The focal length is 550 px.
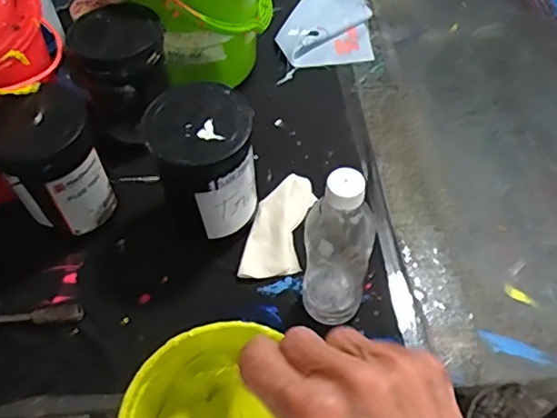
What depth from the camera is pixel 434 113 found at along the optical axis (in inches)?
28.54

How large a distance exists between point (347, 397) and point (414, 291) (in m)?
0.393

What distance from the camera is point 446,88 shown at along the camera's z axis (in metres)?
0.746

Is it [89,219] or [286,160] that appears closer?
[89,219]

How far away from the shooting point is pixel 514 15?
812 mm

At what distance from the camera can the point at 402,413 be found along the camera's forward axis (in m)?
0.217

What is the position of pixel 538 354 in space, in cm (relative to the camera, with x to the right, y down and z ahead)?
(25.4, 14.3, 54.7)

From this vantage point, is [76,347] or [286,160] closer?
[76,347]

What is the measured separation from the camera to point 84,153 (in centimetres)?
54.0

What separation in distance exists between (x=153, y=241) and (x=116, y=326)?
0.106 metres

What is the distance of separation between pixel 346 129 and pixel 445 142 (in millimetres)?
125

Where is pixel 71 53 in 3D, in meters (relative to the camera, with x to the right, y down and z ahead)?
(-0.234, -0.176, 0.611)

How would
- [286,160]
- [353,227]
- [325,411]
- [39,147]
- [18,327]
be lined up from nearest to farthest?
1. [325,411]
2. [353,227]
3. [39,147]
4. [18,327]
5. [286,160]

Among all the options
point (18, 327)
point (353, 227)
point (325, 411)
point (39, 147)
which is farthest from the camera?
point (18, 327)

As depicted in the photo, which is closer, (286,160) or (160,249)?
(160,249)

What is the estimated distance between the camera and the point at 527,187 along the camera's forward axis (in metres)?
0.653

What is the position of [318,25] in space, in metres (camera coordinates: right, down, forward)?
(0.057, -0.263, 0.790)

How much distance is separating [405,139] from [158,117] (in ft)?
1.077

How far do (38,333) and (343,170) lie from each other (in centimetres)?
36.8

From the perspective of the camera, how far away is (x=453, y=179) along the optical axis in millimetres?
663

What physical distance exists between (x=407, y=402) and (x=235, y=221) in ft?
1.303

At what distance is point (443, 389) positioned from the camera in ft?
0.761

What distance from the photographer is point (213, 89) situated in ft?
1.778
